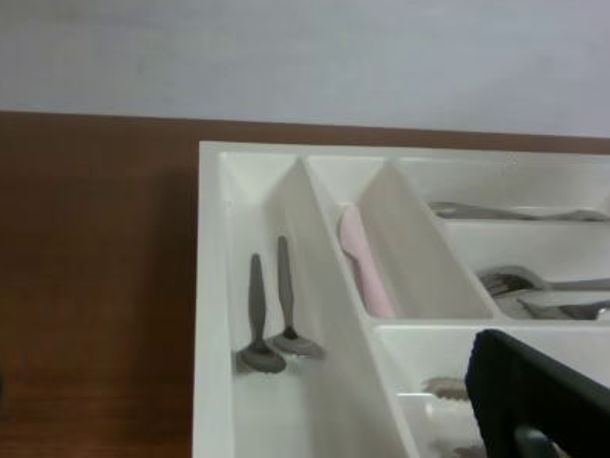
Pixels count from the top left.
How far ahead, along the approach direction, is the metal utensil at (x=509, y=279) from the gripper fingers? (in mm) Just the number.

228

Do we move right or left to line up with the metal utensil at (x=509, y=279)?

right

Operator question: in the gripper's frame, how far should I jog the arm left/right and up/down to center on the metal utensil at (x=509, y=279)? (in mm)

right: 202 / down: 153

